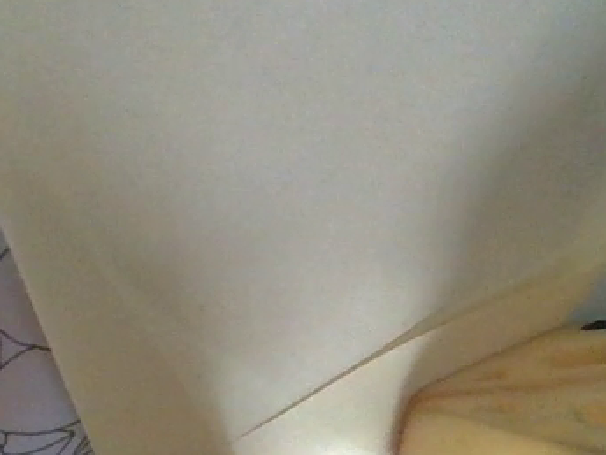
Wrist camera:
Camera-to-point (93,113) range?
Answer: 6.7 cm
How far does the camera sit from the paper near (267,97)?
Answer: 7.9 cm
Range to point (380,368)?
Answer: 10.3 cm
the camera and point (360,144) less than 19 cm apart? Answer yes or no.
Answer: yes
